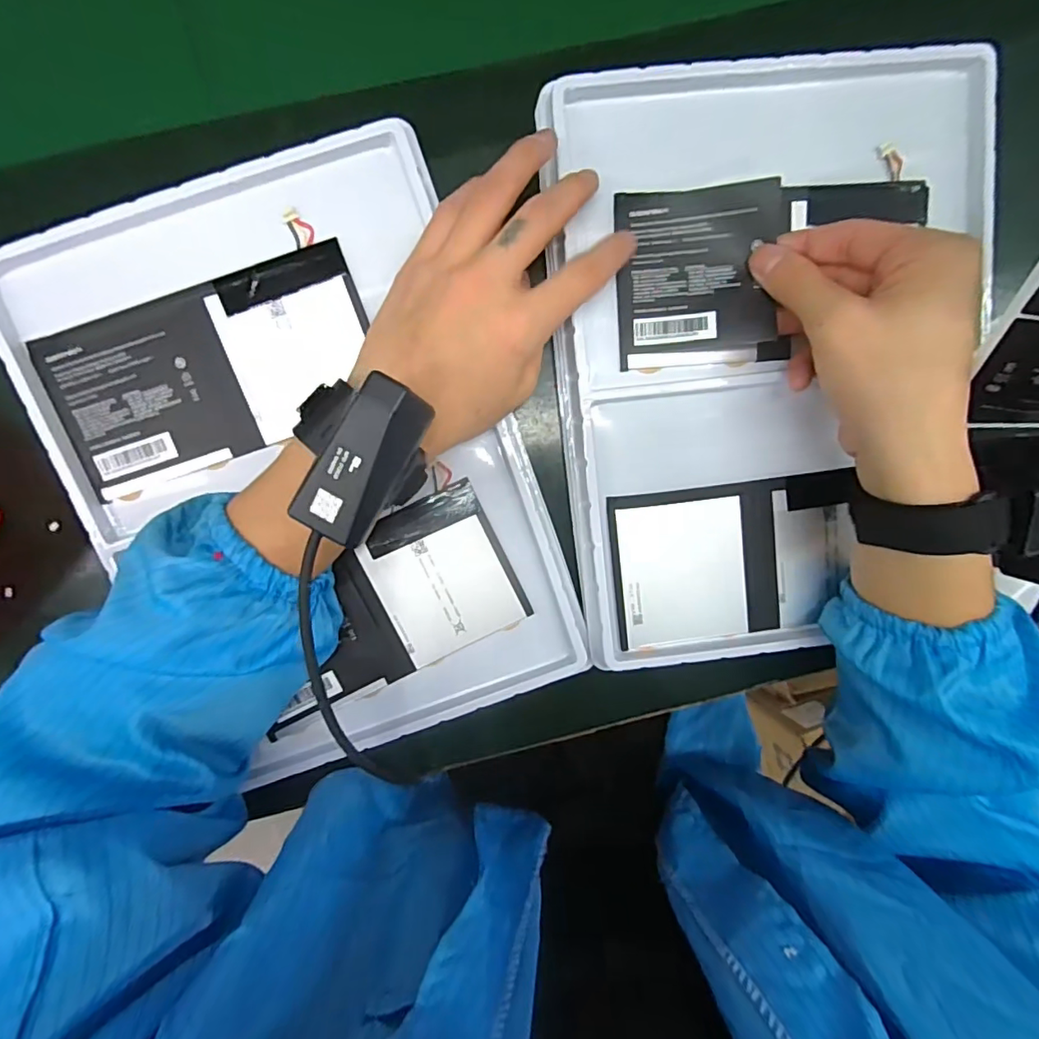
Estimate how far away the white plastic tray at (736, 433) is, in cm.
29.8
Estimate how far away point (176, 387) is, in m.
0.289
